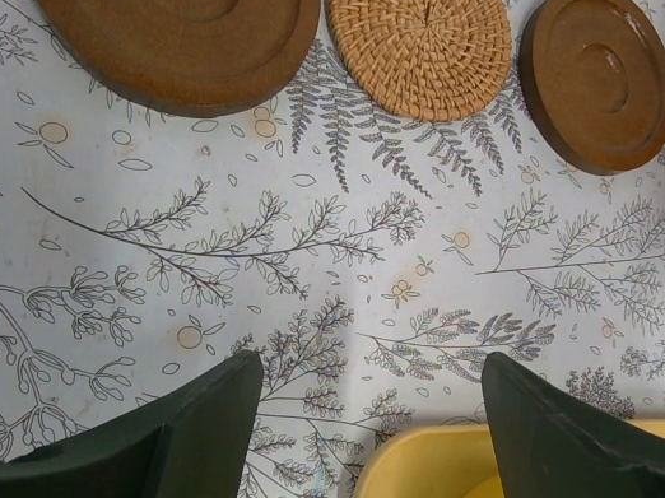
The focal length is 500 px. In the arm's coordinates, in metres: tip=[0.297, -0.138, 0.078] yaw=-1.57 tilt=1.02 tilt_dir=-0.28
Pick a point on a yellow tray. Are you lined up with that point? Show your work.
Yellow tray: pixel (421, 473)
Where the gripper would land if lowered straight down: (307, 357)
Gap right in the picture ≈ 0.053 m
Gap up in the picture ≈ -0.054 m
Picture right, in the arm's axes = (cos(yaw), sin(yaw)) = (cos(-1.57), sin(-1.57)) = (0.001, -1.000)
Picture up, in the arm's axes = (-sin(yaw), cos(yaw)) = (1.000, 0.001)
Move = gap right × picture right + gap up × picture up = 0.053 × (0.001, -1.000) + (-0.054) × (1.000, 0.001) = (-0.054, -0.053) m
New position = tip + move = (0.297, -0.138) + (-0.054, -0.053) = (0.243, -0.191) m
Distance to move = √((-0.054)² + (-0.053)²) = 0.076 m
Lined up (within 0.02 m)? 0.076 ≥ 0.02, so no
